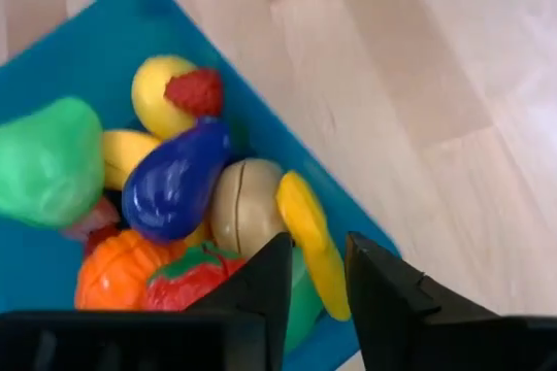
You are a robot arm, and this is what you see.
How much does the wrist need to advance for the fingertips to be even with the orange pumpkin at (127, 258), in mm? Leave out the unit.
18
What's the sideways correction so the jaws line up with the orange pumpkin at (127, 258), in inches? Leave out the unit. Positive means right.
-2.9
